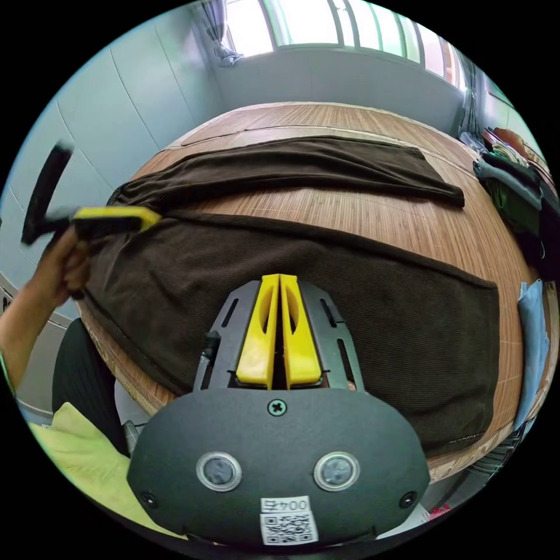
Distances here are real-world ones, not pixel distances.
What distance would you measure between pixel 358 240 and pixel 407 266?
78 millimetres

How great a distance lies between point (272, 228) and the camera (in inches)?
8.85

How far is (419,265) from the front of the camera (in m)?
0.176

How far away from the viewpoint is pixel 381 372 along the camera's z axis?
5.34 inches

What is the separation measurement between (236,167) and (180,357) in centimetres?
40.5

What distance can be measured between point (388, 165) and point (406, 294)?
0.318 metres

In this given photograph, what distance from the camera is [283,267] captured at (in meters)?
0.198

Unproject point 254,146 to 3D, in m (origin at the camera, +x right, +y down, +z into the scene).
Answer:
(-0.065, -0.388, 0.370)

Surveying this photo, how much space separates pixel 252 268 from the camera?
0.205 metres

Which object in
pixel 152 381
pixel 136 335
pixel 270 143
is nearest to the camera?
pixel 152 381

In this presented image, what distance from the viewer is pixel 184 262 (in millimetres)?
232

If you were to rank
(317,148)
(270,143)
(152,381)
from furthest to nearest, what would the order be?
(270,143), (317,148), (152,381)

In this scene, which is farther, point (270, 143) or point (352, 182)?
point (270, 143)

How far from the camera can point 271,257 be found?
20.7cm

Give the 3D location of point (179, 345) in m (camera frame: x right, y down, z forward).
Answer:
(-0.123, 0.079, 0.177)

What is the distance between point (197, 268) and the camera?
222mm

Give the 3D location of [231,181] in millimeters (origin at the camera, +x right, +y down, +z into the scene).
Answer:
(-93, -202, 286)

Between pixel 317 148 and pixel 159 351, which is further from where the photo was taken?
pixel 317 148

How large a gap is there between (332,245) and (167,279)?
25.0cm

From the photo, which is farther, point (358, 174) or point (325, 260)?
point (358, 174)

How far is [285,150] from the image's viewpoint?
32.1 cm

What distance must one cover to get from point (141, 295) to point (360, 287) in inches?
13.20

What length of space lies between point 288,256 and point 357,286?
92 millimetres
